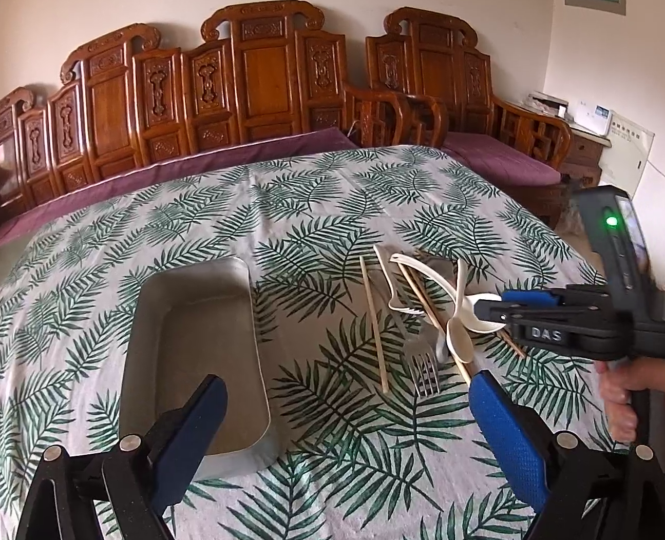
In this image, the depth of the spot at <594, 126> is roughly 1178 mm.
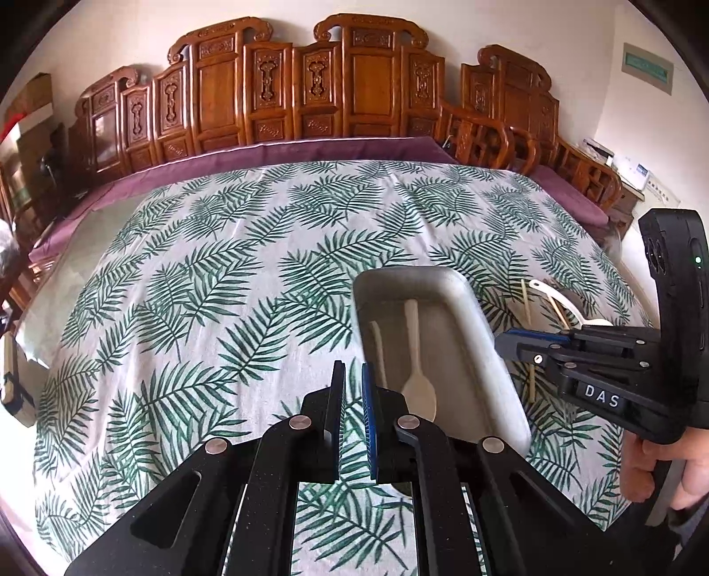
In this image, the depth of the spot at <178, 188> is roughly 510 mm.
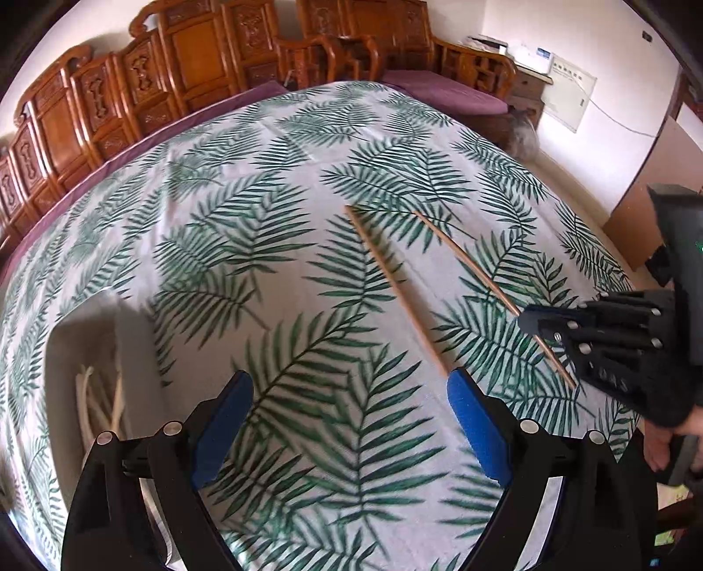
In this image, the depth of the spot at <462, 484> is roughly 139 mm.
